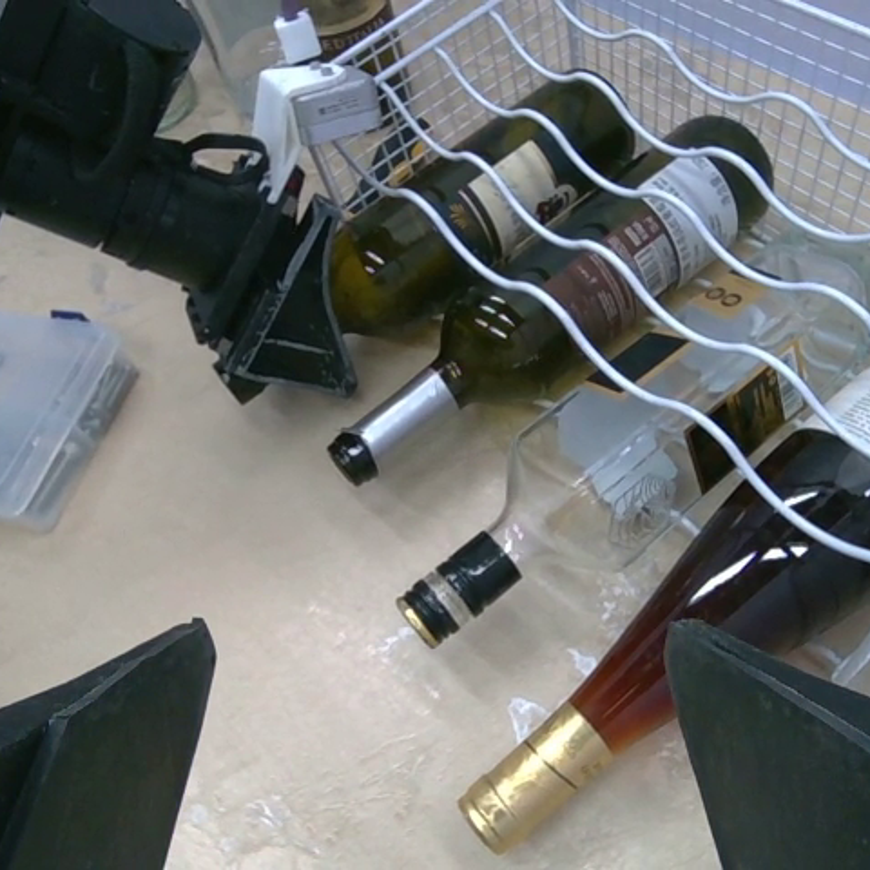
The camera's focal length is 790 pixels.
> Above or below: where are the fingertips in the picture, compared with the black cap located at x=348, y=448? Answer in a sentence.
The fingertips appear below the black cap located at x=348, y=448 in the picture.
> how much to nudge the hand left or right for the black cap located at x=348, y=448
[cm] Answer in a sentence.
The arm's lateral step to align the jaws with the black cap located at x=348, y=448 is 4.7 centimeters to the left.
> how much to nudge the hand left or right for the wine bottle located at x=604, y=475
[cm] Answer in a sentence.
The arm's lateral step to align the jaws with the wine bottle located at x=604, y=475 is 7.2 centimeters to the right.
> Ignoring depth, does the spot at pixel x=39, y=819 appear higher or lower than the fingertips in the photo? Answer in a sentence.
In the photo, the spot at pixel x=39, y=819 appears lower than the fingertips.
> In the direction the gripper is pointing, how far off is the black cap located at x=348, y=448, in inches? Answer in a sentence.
Along the tool axis, the black cap located at x=348, y=448 sits beyond the tool tip by 8.4 inches.
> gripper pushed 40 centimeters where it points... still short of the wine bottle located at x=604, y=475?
Nope
